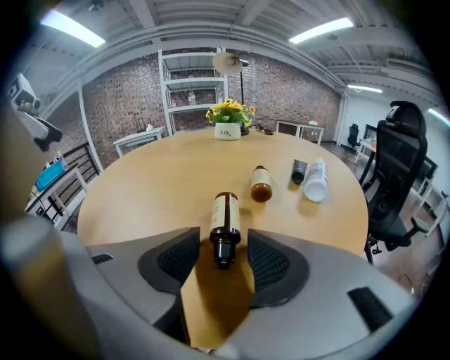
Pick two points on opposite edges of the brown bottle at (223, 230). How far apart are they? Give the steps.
Physical size ≈ 2.8 cm
Opposite edges: (210, 230), (240, 230)
Apparent size = 240 - 210 = 30 px
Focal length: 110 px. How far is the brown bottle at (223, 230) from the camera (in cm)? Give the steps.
Distance from the camera = focal length · physical size / apparent size = 110 · 2.8 / 30 = 10.3 cm
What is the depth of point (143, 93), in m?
1.50
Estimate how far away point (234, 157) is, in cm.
30.4
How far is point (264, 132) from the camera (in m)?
0.60
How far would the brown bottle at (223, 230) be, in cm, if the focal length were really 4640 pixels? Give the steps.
Distance from the camera = focal length · physical size / apparent size = 4640 · 2.8 / 30 = 433.1 cm
